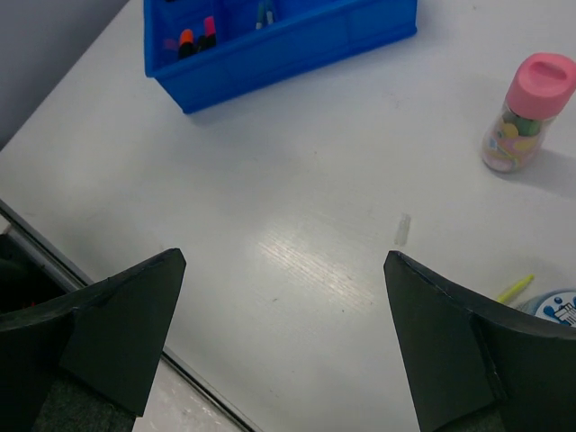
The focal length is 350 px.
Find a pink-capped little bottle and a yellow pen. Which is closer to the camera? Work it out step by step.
Pink-capped little bottle: pixel (543, 85), depth ≈ 25.4 cm
Yellow pen: pixel (520, 285), depth ≈ 31.7 cm
Compare the depths: 25.4 < 31.7
Answer: pink-capped little bottle
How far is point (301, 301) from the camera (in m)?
0.367
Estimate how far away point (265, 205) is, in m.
0.418
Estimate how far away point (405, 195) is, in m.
0.379
